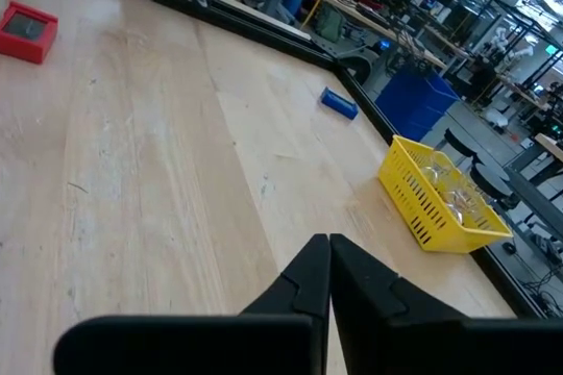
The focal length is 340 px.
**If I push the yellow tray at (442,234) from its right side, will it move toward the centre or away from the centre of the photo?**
toward the centre

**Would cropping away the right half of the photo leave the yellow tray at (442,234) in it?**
no

